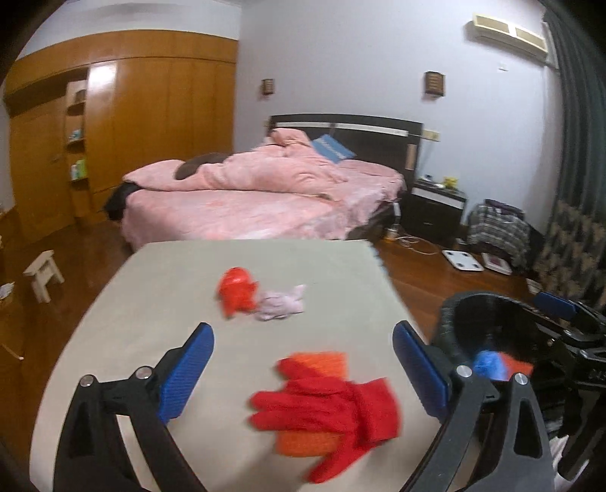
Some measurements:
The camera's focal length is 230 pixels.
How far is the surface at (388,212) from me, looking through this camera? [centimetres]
161.8 cm
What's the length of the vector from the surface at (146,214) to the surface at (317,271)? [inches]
39.8 in
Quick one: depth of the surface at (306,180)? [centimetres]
112.2 cm
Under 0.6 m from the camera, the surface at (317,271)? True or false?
true
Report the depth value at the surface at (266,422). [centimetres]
17.6 cm
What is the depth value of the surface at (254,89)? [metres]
2.698 m
